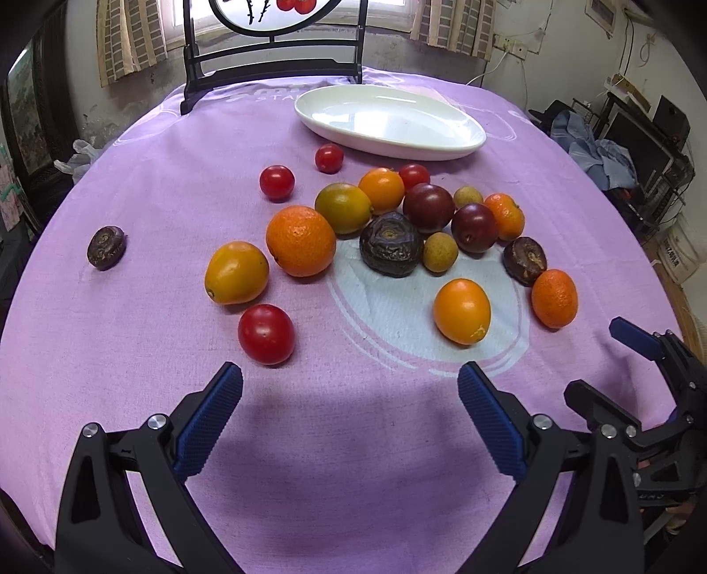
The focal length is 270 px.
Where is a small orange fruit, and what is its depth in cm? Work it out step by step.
Position in the image: (300, 239)
Opposite edges: (283, 209), (319, 272)
Span in the image = √((319 - 283)² + (272 - 209)²) = 73 px
Actual span ≈ 4.4 cm
Distance = focal length × actual span / span in the image = 270 × 4.4 / 73 = 16.3 cm
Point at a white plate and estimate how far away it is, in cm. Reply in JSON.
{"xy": [389, 122], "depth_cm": 32.2}
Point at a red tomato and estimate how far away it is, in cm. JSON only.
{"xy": [266, 330], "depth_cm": 12.9}
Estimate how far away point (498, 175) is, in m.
0.28
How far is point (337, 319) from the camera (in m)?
0.16
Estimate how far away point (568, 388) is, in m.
0.10
